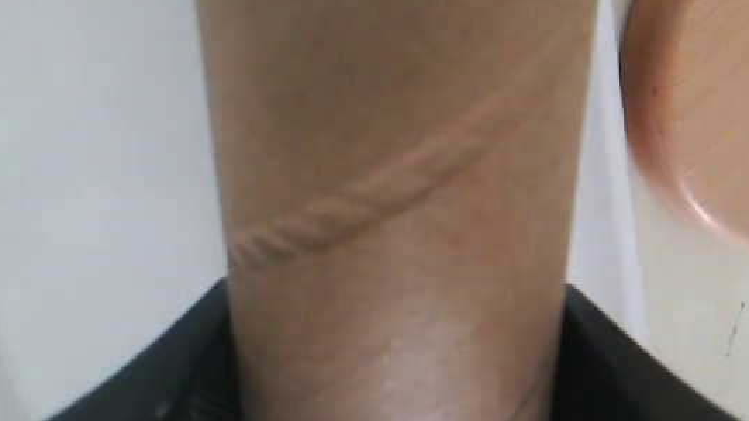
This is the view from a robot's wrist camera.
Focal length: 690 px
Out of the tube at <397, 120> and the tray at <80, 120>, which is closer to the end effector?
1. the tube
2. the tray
1
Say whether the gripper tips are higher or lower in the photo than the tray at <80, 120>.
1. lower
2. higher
1
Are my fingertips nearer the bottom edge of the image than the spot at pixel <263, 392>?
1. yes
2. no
2
